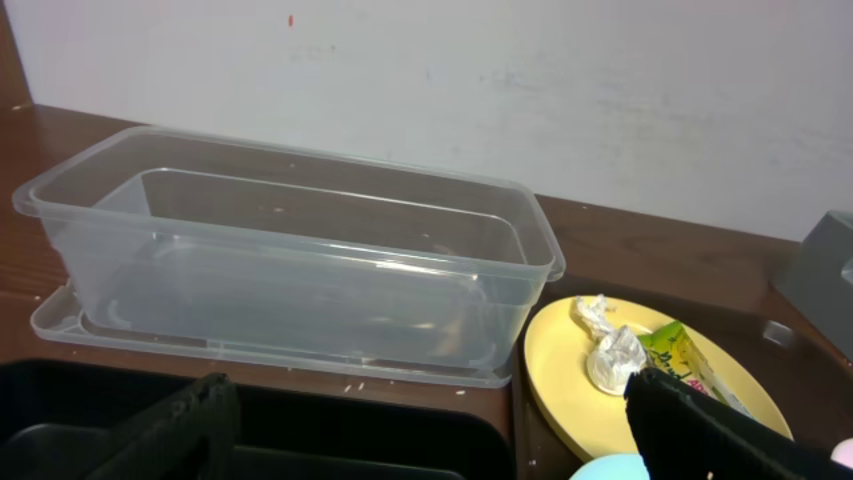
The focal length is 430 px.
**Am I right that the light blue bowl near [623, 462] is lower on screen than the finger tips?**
Yes.

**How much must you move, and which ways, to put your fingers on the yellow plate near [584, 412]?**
10.8 cm right, 16.7 cm down and 14.6 cm forward in the gripper frame.

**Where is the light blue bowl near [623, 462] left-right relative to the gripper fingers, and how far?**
Around 10.1 cm right.

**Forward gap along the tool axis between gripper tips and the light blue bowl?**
7.9 cm or so.

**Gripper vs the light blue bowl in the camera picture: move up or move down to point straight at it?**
The gripper should go down.

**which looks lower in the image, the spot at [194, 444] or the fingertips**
In the image, the spot at [194, 444] appears lower than the fingertips.

